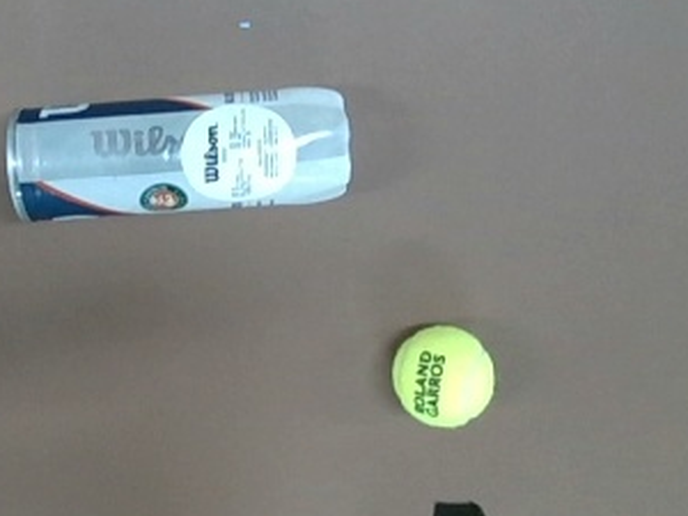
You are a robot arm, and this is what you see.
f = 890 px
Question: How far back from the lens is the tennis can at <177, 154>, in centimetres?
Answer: 54.6 centimetres

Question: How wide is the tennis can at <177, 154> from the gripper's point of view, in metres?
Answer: 0.072 metres

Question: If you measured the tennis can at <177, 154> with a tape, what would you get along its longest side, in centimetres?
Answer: 21.2 centimetres

